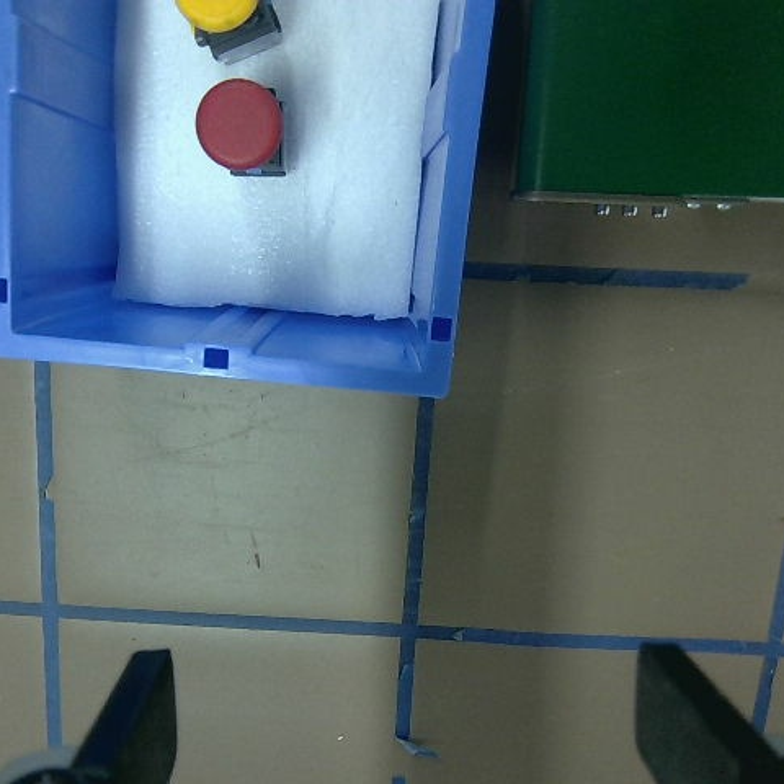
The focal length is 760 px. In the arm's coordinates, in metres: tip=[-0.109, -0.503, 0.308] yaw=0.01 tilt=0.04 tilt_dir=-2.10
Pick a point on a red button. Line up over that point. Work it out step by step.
Red button: at (240, 124)
Spot straight below the gripper: (374, 414)
Offset right in the image ≈ -0.058 m
Offset up in the image ≈ 0.151 m
Image right, in the arm's axes = (cos(yaw), sin(yaw)) = (cos(0.01), sin(0.01)) = (1.000, 0.010)
Image up, in the arm's axes = (-sin(yaw), cos(yaw)) = (-0.010, 1.000)
Move = offset right × image right + offset up × image up = -0.058 × (1.000, 0.010) + 0.151 × (-0.010, 1.000) = (-0.060, 0.150) m
New position = tip + move = (-0.109, -0.503) + (-0.060, 0.150) = (-0.169, -0.353) m
Length of the move = √((-0.060)² + 0.150²) = 0.162 m
Lined up before the move (within 0.02 m)? 0.162 ≥ 0.02, so no
